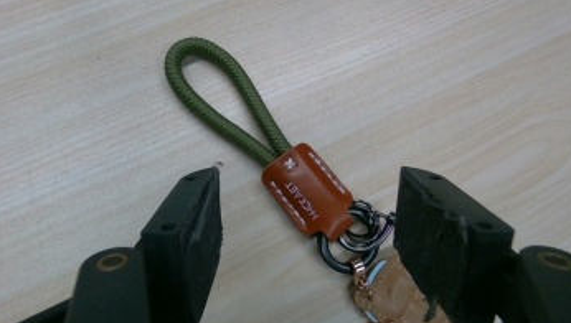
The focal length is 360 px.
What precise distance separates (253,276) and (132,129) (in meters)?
0.078

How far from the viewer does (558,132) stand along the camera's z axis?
0.186 metres

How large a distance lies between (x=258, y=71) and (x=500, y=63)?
0.128 metres

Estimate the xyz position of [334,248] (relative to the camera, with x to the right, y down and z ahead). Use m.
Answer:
(0.020, 0.036, 0.149)

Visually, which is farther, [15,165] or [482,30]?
[482,30]

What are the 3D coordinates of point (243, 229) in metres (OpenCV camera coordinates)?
(-0.017, 0.028, 0.147)

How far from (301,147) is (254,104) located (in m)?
0.027

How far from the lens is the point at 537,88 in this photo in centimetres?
18.9

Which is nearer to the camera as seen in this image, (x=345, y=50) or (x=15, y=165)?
(x=15, y=165)

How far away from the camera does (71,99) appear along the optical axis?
0.145 m

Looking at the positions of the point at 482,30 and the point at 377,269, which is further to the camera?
the point at 482,30

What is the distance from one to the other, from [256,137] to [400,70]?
8.0 centimetres

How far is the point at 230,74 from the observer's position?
0.154 metres

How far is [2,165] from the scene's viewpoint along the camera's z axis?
135mm

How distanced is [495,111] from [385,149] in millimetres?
65

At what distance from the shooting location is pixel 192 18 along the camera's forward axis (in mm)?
162

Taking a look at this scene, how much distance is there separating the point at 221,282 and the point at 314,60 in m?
0.107

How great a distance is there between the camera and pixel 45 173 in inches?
5.40

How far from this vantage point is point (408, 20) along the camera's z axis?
183mm

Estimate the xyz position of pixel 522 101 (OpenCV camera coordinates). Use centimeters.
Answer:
(12.2, -3.1, 18.6)

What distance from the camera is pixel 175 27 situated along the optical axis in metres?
0.160
